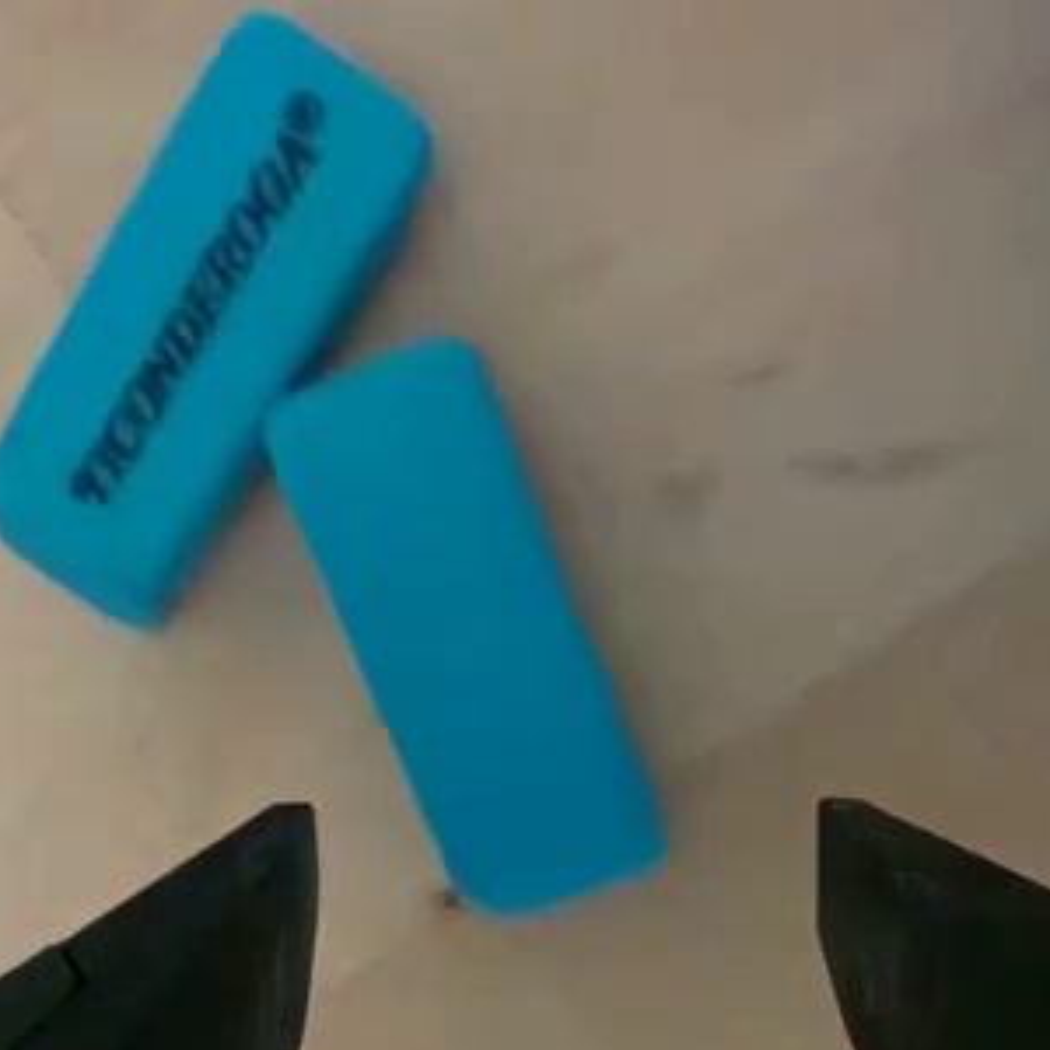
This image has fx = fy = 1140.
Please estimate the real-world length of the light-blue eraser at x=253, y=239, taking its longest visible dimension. I make the light-blue eraser at x=253, y=239 about 5.3 cm.
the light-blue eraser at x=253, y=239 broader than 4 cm No.
